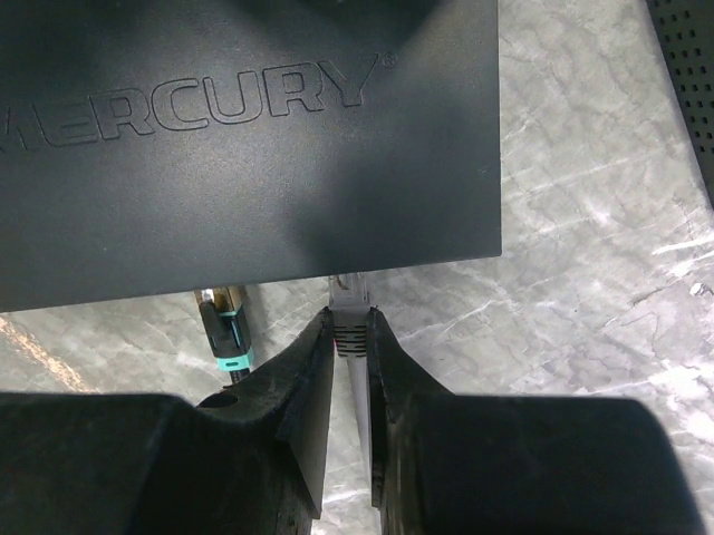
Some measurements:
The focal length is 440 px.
Which lies at a shorter distance from the camera: the point at 588,310 or the point at 286,475?
[A] the point at 286,475
[B] the point at 588,310
[A] the point at 286,475
Depth to the point at 48,167, please.
[A] 2.6 centimetres
[B] 11.2 centimetres
[C] 4.3 centimetres
[D] 6.9 centimetres
[B] 11.2 centimetres
The point at 561,195 is how far from the camera?
[A] 14.1 centimetres
[B] 8.4 centimetres
[C] 5.0 centimetres
[D] 3.0 centimetres
[A] 14.1 centimetres
From where this photo was taken, how far away is the point at 596,295?
[A] 15.4 centimetres
[B] 31.4 centimetres
[A] 15.4 centimetres
What is the distance between the camera and the point at 279,227?
[A] 1.4 centimetres
[B] 5.9 centimetres
[C] 2.9 centimetres
[D] 11.8 centimetres
[D] 11.8 centimetres
Work out how far the point at 319,450 is from the camera's viewpoint.
[A] 3.7 centimetres
[B] 10.4 centimetres
[C] 6.2 centimetres
[B] 10.4 centimetres
how far away is the point at 588,310 from the point at 279,227
[A] 6.7 centimetres
[B] 11.3 centimetres
[B] 11.3 centimetres
